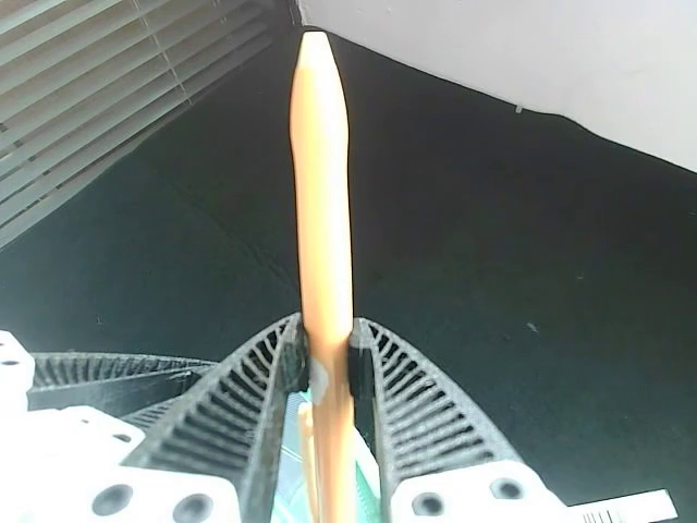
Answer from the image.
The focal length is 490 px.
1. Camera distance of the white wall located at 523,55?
53.3 centimeters
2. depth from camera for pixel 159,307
50.6 centimeters
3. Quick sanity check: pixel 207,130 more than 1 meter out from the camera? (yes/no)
no
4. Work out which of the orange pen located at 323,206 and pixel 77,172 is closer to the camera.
the orange pen located at 323,206
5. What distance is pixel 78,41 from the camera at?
60.2 centimeters
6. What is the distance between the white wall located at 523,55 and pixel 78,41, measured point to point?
52.0 centimeters
